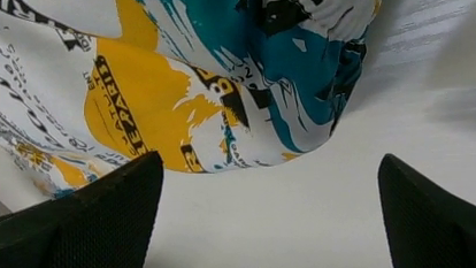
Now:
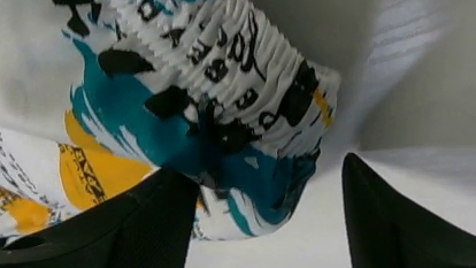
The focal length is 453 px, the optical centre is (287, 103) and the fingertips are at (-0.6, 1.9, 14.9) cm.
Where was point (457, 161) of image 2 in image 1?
[475, 94]
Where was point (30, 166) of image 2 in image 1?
[55, 108]
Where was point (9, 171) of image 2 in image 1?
[37, 115]
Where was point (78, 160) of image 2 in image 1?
[110, 94]
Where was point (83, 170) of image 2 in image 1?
[115, 105]
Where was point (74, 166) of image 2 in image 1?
[104, 102]
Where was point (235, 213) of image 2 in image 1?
[276, 121]
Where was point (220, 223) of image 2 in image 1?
[259, 138]
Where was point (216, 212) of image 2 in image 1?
[257, 123]
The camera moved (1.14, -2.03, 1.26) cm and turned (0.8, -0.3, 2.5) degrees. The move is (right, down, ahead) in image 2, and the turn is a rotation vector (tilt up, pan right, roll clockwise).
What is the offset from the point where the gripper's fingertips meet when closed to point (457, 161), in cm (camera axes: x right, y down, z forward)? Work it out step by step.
Same point in image 1: (475, 94)
Lens distortion: small
Without the rotation = (475, 94) rotated by (-0.8, 0.3, -2.5) degrees = (477, 92)
Parallax in y = 92 - 161 = -69 px
Pixels from centre = 92 - 103 = -11 px
Depth = (focal length * move down - pixels from centre * move ahead) / parallax = (453 * (-2.03) - (-11) * 1.26) / (-69) = (-919.59 - (-13.86)) / (-69) = -905.73 / (-69) = 13.1 cm
Right of the camera = (x - centre x) * depth / focal length = (457 - 287) * 13.1 / 453 = 4.9 cm
Down from the camera = (y - centre y) * depth / focal length = (161 - 103) * 13.1 / 453 = 1.7 cm
From the fingertips = (right, down, depth) - fingertips = (4.9, 1.7, 13.1) - (-0.6, 1.9, 14.9) = (5.5, -0.2, -1.8) cm
Between the fingers? no
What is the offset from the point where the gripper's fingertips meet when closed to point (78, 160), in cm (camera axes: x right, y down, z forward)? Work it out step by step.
Same point in image 1: (110, 94)
Lens distortion: small
Without the rotation = (110, 94) rotated by (-0.8, 0.3, -2.5) degrees = (113, 108)
Parallax in y = 108 - 160 = -52 px
Pixels from centre = 108 - 103 = 5 px
Depth = (focal length * move down - pixels from centre * move ahead) / parallax = (453 * (-2.03) - 5 * 1.26) / (-52) = (-919.59 - 6.3) / (-52) = -925.89 / (-52) = 17.8 cm
Right of the camera = (x - centre x) * depth / focal length = (78 - 287) * 17.8 / 453 = -8.2 cm
Down from the camera = (y - centre y) * depth / focal length = (160 - 103) * 17.8 / 453 = 2.2 cm
From the fingertips = (right, down, depth) - fingertips = (-8.2, 2.2, 17.8) - (-0.6, 1.9, 14.9) = (-7.6, 0.3, 2.9) cm
Between the fingers? no
